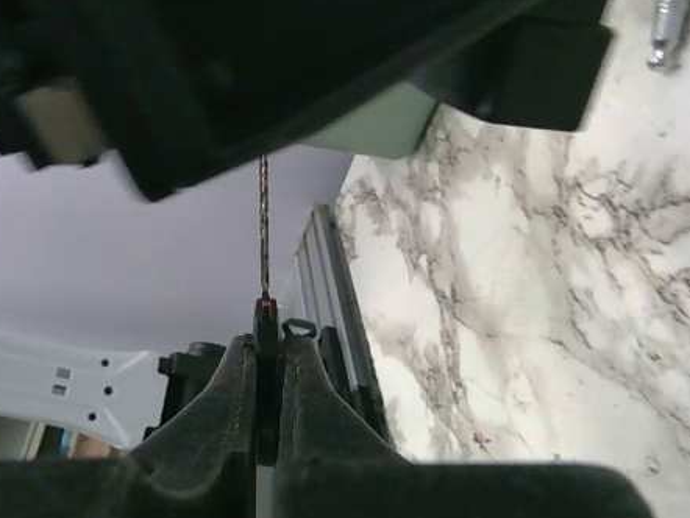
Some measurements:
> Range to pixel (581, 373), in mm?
247 millimeters
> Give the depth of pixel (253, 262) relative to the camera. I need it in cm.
73.8 centimeters
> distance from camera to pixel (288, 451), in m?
0.079 meters
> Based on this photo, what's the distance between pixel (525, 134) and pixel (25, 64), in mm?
294 millimeters
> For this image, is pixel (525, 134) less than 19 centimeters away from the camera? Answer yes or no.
no
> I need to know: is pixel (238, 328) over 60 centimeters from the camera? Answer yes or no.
yes
